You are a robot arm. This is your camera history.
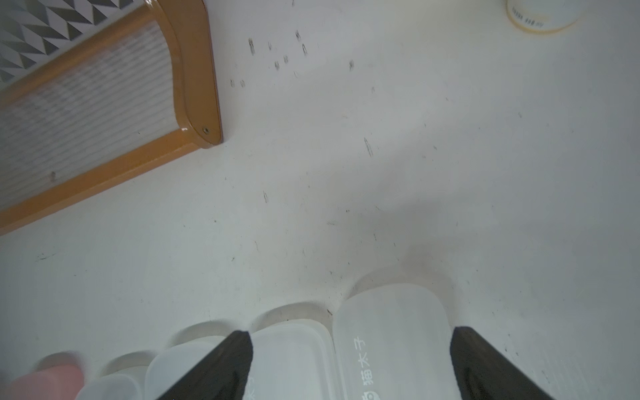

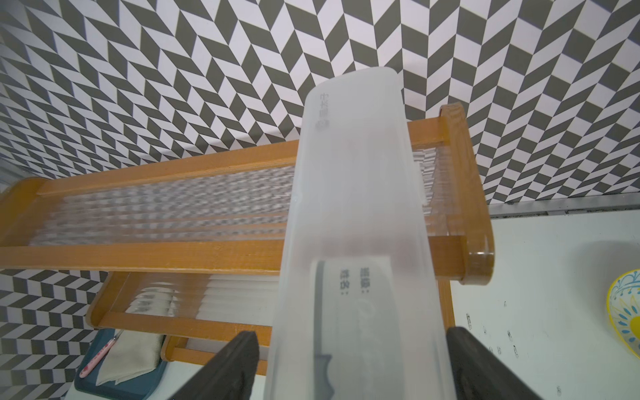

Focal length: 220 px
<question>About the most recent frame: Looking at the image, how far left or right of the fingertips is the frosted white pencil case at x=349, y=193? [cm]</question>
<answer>Estimate: 0.4 centimeters right.</answer>
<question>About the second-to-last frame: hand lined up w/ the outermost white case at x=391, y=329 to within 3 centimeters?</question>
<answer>No.</answer>
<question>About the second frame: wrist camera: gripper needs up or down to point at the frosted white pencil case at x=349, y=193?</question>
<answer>I'd say up.</answer>
